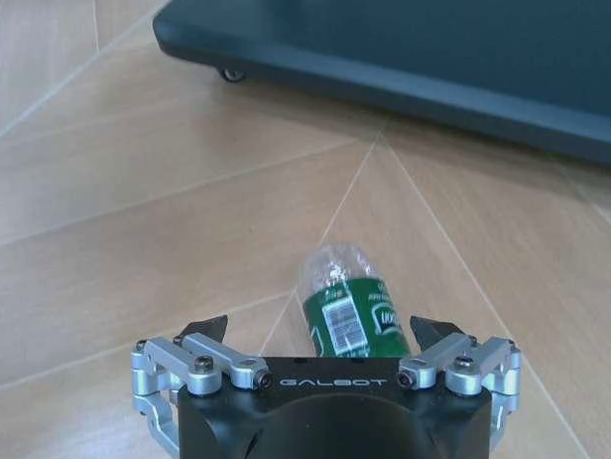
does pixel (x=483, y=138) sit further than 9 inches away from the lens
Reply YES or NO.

YES

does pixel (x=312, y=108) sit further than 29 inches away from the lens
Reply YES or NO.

NO

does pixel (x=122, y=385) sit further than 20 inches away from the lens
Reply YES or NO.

NO

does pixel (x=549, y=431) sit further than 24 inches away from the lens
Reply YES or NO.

NO

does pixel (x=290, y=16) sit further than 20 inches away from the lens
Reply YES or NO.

NO

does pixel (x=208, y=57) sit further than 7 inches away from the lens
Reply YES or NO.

YES

